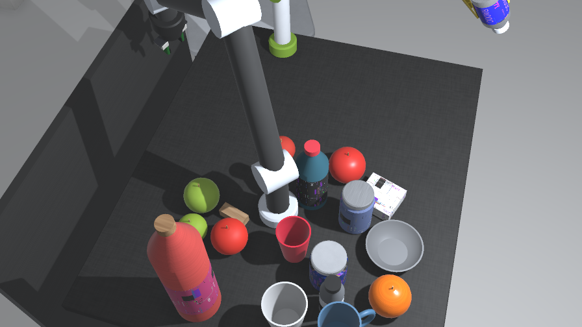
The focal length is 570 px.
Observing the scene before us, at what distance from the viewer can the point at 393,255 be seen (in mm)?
1129

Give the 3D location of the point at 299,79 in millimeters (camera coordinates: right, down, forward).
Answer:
(20, -208, 1407)

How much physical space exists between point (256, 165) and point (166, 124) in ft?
1.267

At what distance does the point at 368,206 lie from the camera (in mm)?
1082

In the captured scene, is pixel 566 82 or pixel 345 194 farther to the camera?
pixel 566 82

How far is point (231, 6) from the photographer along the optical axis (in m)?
0.820

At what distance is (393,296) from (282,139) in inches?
16.46

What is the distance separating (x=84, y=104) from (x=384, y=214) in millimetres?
676

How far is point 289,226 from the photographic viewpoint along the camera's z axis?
110.7 cm

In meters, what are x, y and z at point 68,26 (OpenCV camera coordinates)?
(-1.047, -0.643, 2.672)

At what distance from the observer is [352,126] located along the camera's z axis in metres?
1.320

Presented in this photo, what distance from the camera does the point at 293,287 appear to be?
1007 millimetres

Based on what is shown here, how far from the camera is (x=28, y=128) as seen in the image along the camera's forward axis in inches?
91.83

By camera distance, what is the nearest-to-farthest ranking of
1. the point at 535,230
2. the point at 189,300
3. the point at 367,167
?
the point at 189,300 → the point at 367,167 → the point at 535,230

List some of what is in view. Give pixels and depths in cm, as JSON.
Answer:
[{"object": "bowl", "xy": [394, 246], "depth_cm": 114.1}, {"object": "block", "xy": [233, 213], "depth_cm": 117.3}, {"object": "bottle", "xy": [184, 268], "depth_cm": 87.8}, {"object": "jar", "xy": [327, 263], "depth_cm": 102.7}]

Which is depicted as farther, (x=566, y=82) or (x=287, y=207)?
(x=566, y=82)

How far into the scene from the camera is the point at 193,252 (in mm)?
880

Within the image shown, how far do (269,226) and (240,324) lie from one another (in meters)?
0.209
